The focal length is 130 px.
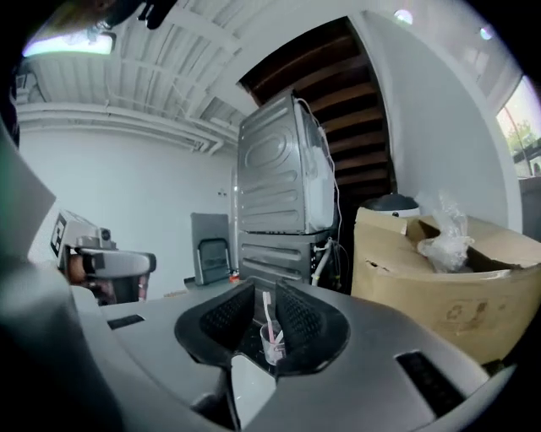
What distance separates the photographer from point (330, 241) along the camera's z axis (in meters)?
0.678

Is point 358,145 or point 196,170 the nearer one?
point 358,145

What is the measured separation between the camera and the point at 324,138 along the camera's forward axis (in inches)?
34.50

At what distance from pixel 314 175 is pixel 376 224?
391mm

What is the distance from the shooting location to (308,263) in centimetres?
52.7

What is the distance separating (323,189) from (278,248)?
1.187 ft

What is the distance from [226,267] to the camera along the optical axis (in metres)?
1.971

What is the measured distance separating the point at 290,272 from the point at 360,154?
5.668ft

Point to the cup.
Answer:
[270, 340]

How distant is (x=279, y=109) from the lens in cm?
62.1

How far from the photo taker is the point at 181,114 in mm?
1356

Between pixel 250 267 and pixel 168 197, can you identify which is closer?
pixel 250 267

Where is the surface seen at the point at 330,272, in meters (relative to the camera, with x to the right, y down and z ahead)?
(0.352, 0.339, 0.672)

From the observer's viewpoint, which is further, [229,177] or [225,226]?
[229,177]

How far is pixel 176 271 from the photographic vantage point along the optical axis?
5.063 ft

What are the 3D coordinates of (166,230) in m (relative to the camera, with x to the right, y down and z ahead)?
(-1.485, 0.222, 1.528)

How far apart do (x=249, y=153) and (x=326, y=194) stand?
1.763ft

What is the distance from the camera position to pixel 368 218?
0.539 meters
